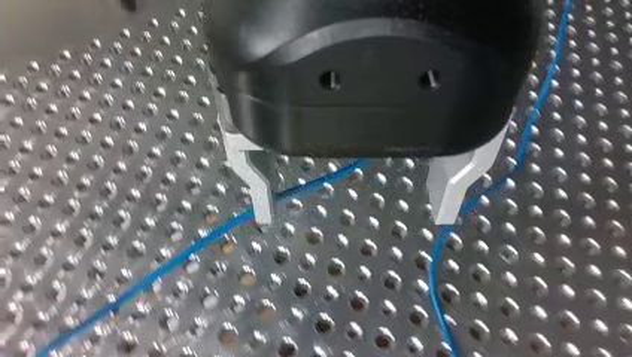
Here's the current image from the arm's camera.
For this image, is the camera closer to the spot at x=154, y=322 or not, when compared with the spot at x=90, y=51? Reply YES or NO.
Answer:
YES
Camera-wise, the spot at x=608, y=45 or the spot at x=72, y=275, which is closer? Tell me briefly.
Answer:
The spot at x=72, y=275 is nearer.
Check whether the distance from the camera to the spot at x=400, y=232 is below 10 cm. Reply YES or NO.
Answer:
NO
